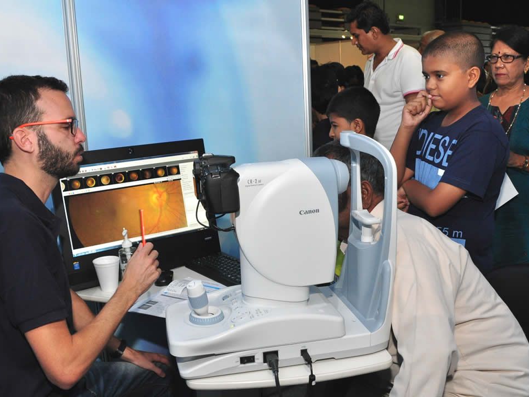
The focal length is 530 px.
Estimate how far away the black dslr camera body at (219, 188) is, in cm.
109.7
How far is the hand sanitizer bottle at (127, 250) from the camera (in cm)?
182.0
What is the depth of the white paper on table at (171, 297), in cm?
167.3
